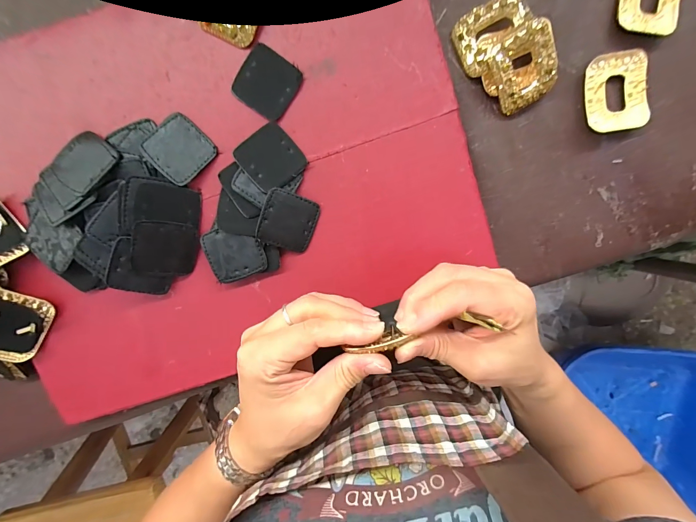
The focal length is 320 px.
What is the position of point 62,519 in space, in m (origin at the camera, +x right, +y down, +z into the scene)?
(-0.549, 0.497, 0.623)

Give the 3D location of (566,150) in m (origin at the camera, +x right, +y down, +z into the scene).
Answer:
(0.186, -0.094, 0.275)

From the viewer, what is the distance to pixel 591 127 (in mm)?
265

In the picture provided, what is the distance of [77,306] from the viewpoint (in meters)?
0.272

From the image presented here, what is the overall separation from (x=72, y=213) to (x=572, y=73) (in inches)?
16.12

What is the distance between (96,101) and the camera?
25.1 centimetres

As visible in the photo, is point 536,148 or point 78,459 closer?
point 536,148

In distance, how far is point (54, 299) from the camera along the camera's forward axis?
26.9 centimetres

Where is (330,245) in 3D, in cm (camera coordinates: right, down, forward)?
(-1.4, -1.3, 26.8)

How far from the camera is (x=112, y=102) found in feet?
0.823

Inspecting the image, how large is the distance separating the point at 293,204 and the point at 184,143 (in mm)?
95

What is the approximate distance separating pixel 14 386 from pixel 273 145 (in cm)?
32.6

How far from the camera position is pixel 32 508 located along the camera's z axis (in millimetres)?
619

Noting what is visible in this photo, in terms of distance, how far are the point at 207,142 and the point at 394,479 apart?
0.275 m

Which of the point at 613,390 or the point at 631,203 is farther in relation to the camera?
the point at 613,390

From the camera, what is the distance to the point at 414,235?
267mm

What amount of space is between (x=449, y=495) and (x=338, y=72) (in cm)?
30.0

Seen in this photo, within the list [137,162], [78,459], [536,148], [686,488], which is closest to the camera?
[137,162]

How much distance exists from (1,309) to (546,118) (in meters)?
0.468

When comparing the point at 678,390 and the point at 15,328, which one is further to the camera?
the point at 678,390

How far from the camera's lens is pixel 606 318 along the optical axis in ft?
3.384

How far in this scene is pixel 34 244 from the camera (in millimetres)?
253

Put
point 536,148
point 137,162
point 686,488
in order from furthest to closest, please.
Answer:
1. point 686,488
2. point 536,148
3. point 137,162
